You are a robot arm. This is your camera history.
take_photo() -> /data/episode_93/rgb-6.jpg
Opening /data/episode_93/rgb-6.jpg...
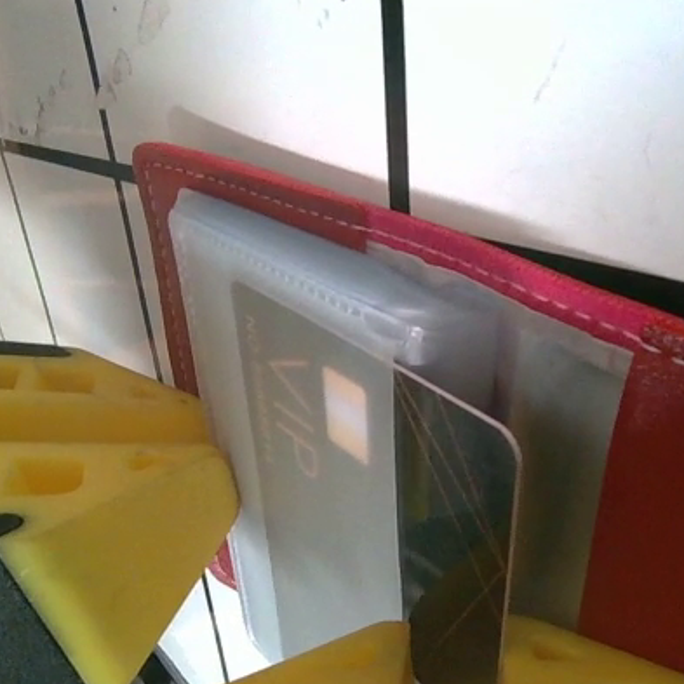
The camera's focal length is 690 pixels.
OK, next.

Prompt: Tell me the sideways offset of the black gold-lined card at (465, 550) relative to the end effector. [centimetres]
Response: Right by 0.1cm.

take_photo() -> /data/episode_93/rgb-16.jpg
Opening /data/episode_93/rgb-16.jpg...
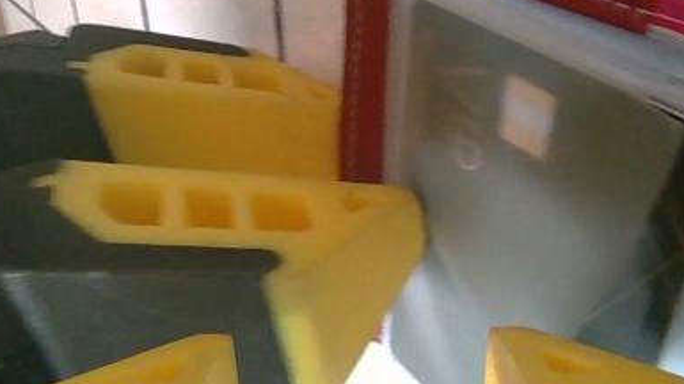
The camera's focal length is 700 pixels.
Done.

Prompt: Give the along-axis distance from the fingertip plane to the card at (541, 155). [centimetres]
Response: 2.0cm.

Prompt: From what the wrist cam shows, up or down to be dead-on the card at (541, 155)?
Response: Up.

